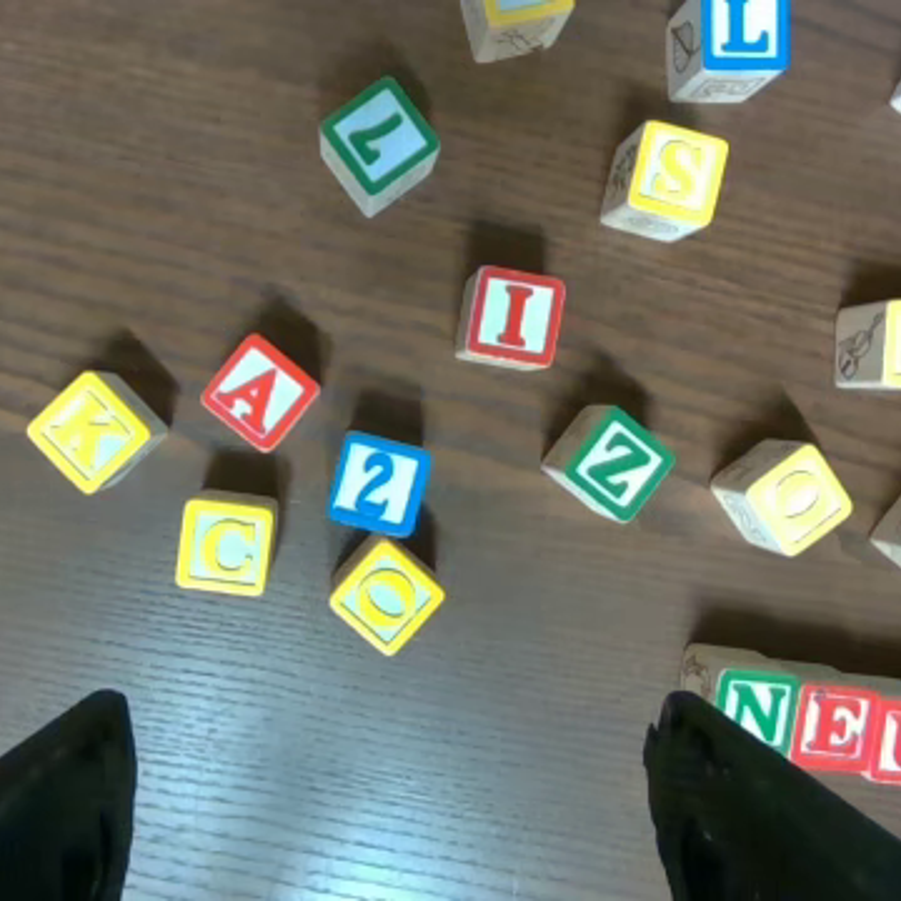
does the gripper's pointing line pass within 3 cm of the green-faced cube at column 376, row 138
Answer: No
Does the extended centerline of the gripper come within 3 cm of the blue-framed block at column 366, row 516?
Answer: No
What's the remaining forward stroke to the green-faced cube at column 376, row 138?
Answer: 21.4 cm
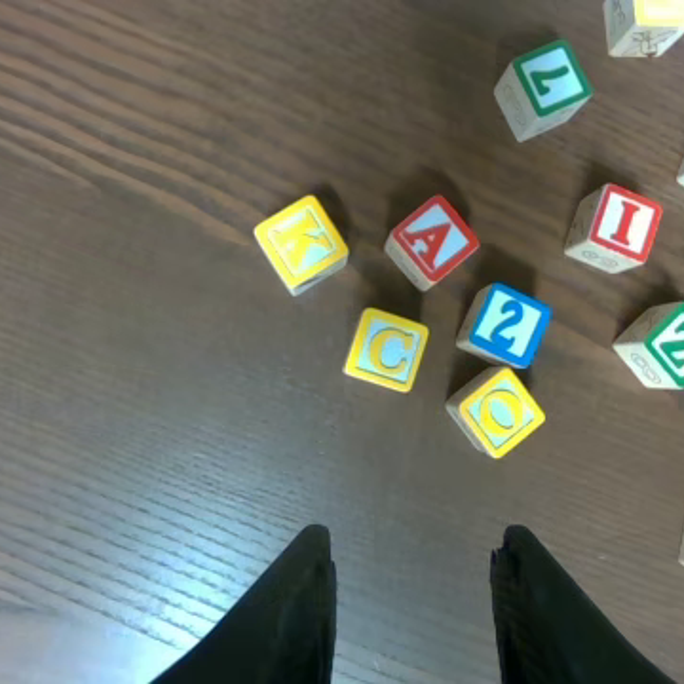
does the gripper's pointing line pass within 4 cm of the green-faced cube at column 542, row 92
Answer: No
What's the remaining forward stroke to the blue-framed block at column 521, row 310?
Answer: 18.0 cm
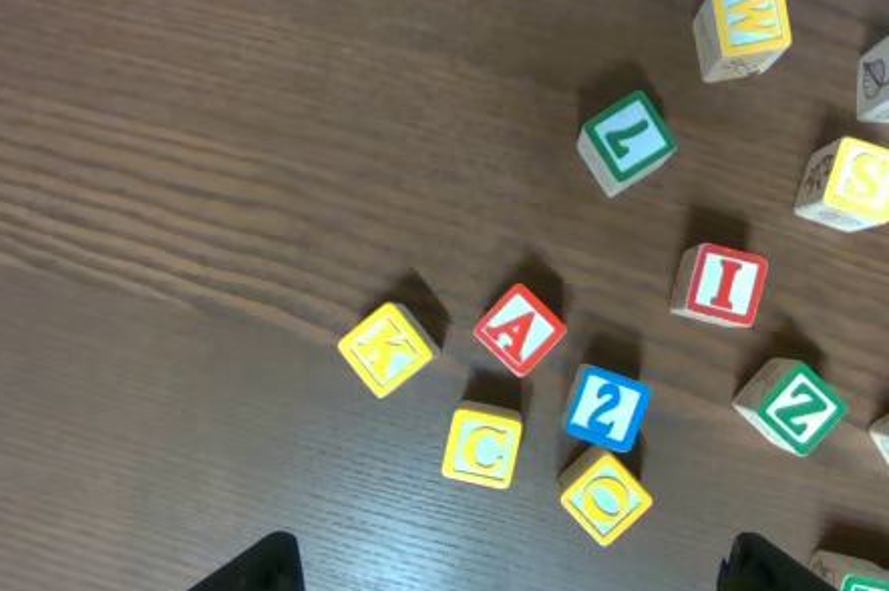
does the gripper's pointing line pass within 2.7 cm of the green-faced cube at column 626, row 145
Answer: No
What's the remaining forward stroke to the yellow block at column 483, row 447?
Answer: 15.8 cm
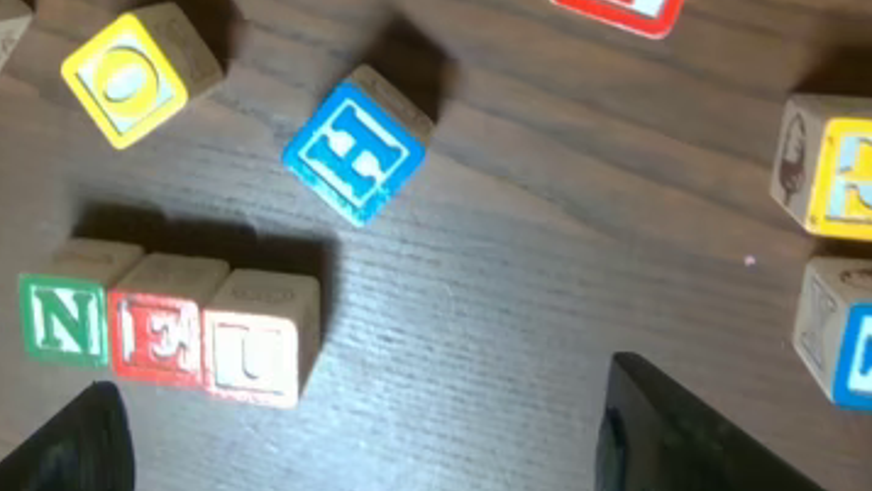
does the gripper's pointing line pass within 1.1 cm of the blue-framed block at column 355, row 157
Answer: No
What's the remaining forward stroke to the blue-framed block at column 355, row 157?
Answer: 12.3 cm
